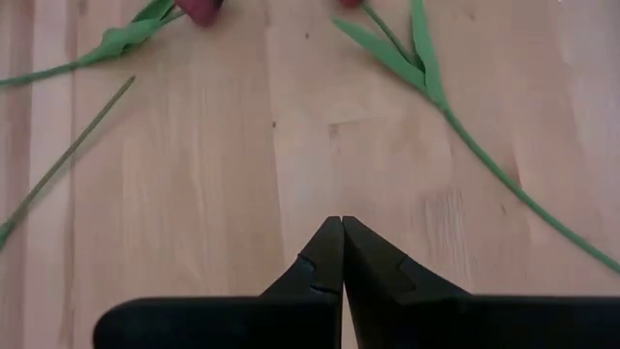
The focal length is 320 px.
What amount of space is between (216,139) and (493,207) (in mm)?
230

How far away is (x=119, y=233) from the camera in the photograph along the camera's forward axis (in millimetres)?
268

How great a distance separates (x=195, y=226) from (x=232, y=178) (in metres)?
0.051

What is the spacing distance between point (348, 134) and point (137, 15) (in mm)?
225

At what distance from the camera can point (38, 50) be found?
307 mm

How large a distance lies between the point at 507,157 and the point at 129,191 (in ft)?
1.031

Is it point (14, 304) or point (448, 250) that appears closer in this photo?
point (448, 250)

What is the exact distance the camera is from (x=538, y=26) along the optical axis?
0.253 m

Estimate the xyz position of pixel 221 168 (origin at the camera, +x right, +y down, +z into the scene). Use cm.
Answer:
(-7.7, -0.7, 26.6)

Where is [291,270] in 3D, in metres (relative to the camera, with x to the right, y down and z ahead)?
(-0.004, 0.020, 0.067)

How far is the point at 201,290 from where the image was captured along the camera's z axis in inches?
9.94

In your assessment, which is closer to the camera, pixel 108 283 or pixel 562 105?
pixel 562 105

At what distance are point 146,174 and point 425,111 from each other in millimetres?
244

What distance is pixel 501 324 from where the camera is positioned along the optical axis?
0.115 feet

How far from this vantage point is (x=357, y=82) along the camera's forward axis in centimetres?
26.4

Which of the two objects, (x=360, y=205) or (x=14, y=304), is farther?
(x=14, y=304)

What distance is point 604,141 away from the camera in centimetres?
23.4

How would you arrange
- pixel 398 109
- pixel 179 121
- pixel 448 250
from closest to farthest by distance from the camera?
pixel 448 250 < pixel 398 109 < pixel 179 121

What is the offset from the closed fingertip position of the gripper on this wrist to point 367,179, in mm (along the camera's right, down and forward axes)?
(35, -16, 142)

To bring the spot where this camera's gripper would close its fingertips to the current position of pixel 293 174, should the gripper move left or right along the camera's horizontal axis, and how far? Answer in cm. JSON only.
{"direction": "left", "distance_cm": 2.6}

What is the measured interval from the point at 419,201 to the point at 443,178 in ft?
0.083

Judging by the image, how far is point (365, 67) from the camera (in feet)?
0.870

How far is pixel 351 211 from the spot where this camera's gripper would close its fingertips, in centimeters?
14.1

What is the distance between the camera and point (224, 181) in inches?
10.41

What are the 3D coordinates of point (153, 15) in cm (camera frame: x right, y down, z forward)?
(-14.7, -15.0, 28.9)

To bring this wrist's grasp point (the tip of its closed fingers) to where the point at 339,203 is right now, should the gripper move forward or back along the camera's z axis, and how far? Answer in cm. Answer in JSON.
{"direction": "forward", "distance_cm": 14.1}

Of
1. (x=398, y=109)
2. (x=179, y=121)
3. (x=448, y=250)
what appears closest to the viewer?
(x=448, y=250)
